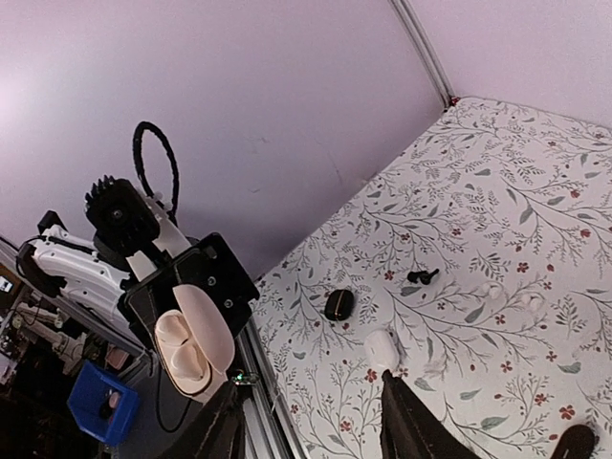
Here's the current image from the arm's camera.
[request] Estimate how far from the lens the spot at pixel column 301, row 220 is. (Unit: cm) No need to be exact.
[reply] ~76 centimetres.
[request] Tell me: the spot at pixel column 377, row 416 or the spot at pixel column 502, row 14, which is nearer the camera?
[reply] The spot at pixel column 377, row 416.
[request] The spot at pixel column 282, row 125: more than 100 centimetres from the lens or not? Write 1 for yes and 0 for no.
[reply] 0
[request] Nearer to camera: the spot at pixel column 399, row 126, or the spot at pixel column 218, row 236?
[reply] The spot at pixel column 218, row 236.
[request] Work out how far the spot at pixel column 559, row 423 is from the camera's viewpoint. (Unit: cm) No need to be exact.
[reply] ~22 centimetres.
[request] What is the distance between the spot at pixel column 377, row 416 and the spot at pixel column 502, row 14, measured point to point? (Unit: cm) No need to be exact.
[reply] ~67 centimetres.
